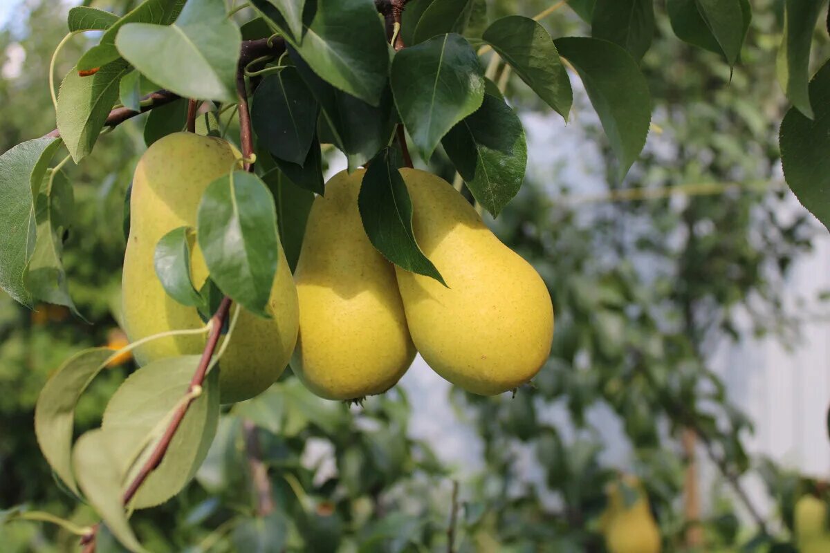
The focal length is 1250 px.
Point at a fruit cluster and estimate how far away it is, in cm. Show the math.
Pixel: (342, 288)
Edge pixels: (129, 249), (551, 332)
Span in pixels = √((551 - 129)² + (332 - 249)²) = 430 px
Physical span ≈ 18.6 cm
Depth = focal length × physical span / span in pixels = 1250 × 18.6 / 430 = 54.1 cm
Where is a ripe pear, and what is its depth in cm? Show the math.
Pixel: (146, 294)
Edge pixels: (151, 145), (245, 396)
Span in pixels = √((245 - 151)² + (396 - 145)²) = 268 px
Physical span ≈ 11.0 cm
Depth = focal length × physical span / span in pixels = 1250 × 11.0 / 268 = 51.3 cm
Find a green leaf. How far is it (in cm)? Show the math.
Pixel: (151, 421)
Edge pixels: (142, 507), (176, 358)
Span in pixels = √((176 - 142)² + (507 - 358)²) = 153 px
Physical span ≈ 5.6 cm
Depth = focal length × physical span / span in pixels = 1250 × 5.6 / 153 = 45.8 cm
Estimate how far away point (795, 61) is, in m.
0.501
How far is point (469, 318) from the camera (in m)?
0.531
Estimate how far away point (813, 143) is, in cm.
55.1
